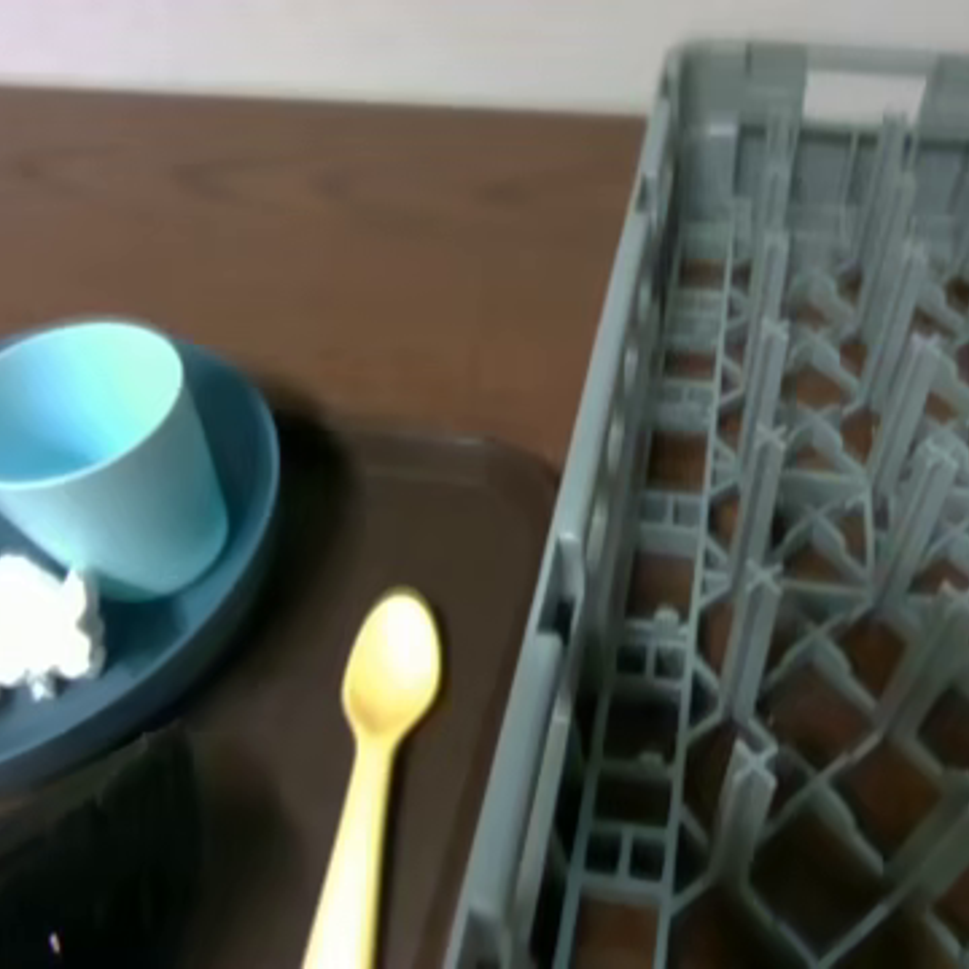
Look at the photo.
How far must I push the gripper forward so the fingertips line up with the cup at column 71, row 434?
I'd say 22.1 centimetres.
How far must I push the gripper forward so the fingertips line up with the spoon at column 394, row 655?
I'd say 18.6 centimetres.
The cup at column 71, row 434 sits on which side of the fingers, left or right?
Left, no doubt.
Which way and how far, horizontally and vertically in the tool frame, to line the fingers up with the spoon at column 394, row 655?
The gripper should go 8.1 centimetres left and 11.5 centimetres down.
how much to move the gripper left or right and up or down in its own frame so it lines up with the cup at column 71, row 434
Aligning the claw with the cup at column 71, row 434 in gripper coordinates takes 20.0 centimetres left and 4.5 centimetres down.
